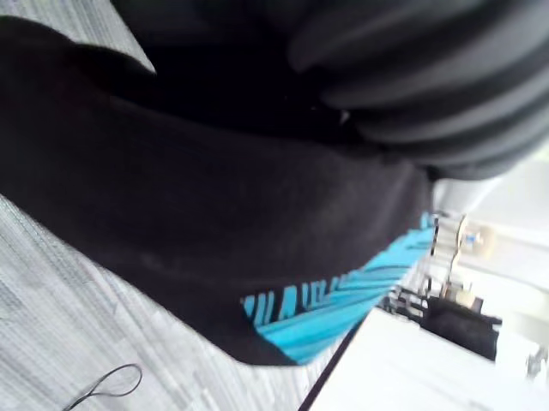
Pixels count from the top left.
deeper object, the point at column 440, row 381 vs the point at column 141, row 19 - the point at column 440, row 381
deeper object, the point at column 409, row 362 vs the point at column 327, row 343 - the point at column 409, row 362
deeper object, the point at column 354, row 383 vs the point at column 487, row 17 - the point at column 354, row 383
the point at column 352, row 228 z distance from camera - 0.06 m
